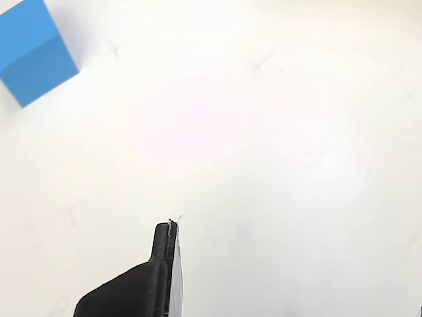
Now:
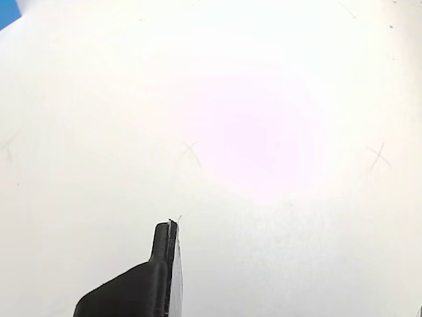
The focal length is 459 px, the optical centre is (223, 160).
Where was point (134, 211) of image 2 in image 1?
[196, 297]
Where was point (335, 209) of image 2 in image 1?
[373, 303]
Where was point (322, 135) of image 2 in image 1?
[372, 233]
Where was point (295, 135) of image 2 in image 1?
[347, 232]
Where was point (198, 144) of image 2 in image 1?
[258, 238]
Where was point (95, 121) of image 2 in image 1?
[161, 206]
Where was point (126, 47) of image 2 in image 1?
[193, 127]
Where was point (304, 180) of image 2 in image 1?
[349, 276]
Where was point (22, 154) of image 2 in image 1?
[89, 232]
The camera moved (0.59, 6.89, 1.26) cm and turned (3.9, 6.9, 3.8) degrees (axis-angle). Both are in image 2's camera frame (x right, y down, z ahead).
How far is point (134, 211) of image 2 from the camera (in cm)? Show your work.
Match in image 1: (196, 297)
Lens distortion: too large to triangulate
Estimated depth ≈ 22.1 cm
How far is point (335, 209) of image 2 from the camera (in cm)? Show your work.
Match in image 1: (373, 303)
Lens distortion: too large to triangulate
Estimated depth ≈ 22.8 cm
